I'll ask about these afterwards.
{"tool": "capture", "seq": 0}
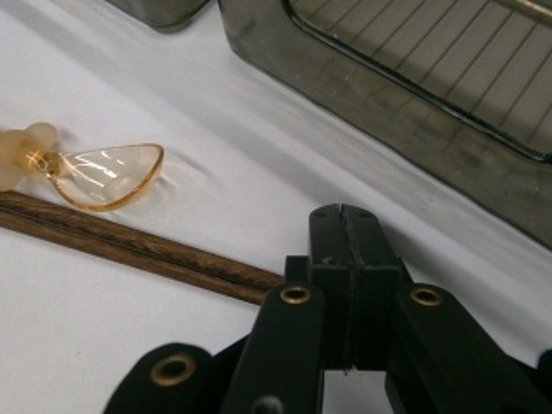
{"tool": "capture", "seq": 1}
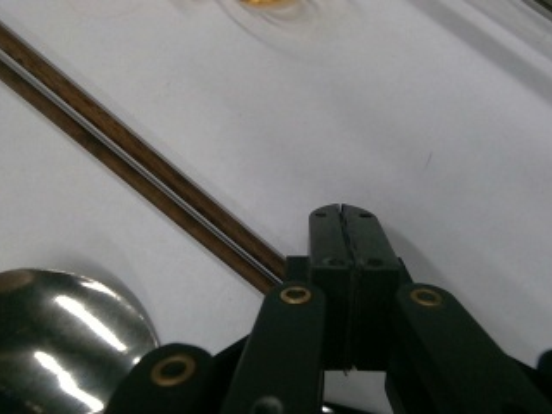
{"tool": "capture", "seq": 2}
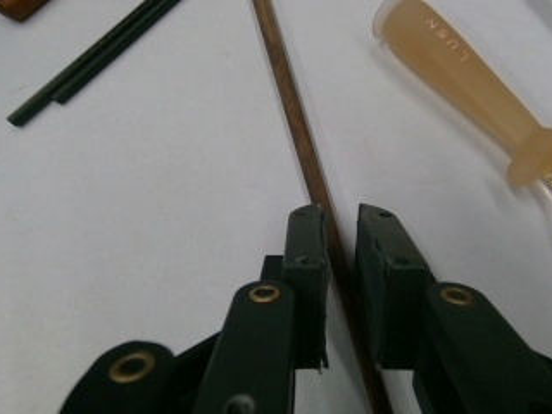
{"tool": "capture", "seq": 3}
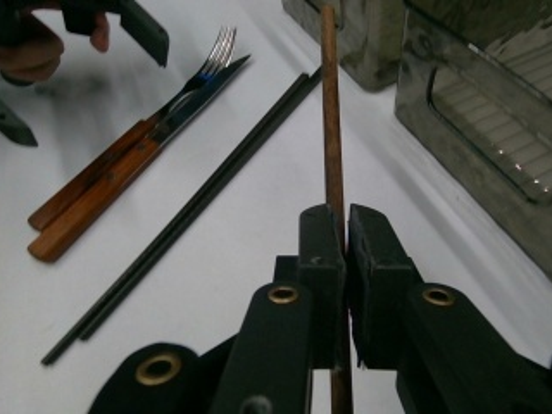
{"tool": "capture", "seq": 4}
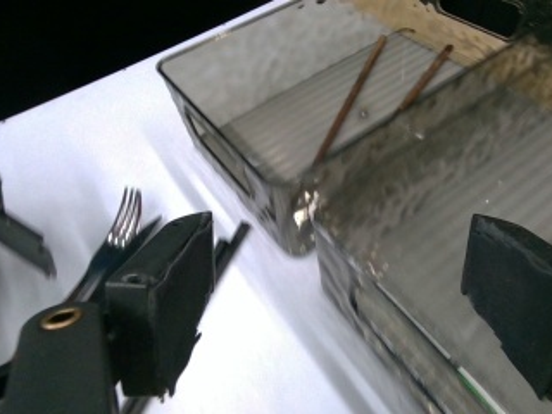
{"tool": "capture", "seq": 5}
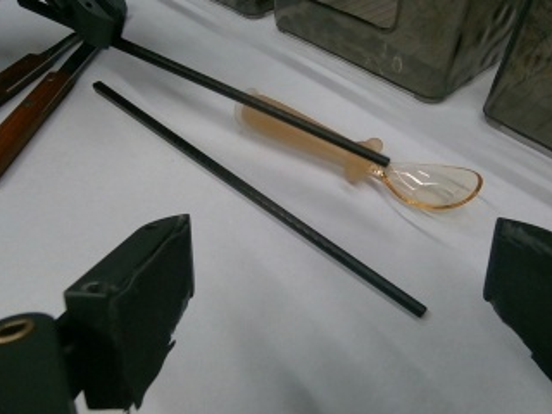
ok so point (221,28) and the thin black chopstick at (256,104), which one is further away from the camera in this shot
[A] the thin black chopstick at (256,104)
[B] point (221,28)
B
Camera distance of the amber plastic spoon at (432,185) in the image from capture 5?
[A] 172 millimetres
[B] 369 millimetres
A
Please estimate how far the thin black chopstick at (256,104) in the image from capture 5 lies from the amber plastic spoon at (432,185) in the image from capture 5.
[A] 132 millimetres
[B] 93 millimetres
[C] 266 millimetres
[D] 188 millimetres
B
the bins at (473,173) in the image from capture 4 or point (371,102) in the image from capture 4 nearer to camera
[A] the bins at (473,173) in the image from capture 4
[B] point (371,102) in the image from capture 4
A
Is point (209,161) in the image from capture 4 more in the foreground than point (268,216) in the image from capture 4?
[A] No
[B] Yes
A
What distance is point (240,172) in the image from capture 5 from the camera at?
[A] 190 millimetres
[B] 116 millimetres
A
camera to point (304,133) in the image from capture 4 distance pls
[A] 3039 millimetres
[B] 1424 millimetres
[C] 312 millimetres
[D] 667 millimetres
C
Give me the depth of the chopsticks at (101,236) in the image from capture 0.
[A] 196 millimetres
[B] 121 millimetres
B
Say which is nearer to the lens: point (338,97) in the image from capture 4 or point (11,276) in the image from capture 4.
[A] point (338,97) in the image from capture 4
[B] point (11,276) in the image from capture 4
B
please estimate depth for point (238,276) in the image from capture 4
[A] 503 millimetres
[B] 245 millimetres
B
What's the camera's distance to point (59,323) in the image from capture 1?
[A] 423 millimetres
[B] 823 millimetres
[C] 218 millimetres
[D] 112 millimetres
D
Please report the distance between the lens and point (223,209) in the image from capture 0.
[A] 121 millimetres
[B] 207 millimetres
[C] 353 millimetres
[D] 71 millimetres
A
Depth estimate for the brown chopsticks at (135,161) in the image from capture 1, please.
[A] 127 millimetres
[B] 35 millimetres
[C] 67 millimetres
A
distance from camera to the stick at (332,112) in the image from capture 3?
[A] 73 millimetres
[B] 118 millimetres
B
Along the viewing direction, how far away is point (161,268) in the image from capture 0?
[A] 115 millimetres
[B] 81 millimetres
A
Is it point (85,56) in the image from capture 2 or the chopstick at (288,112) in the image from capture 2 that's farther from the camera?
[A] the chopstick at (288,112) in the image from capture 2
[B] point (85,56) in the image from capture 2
B
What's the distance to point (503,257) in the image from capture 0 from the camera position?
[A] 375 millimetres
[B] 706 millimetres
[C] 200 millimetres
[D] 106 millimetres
D
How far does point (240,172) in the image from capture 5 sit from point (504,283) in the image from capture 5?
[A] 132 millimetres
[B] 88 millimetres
A
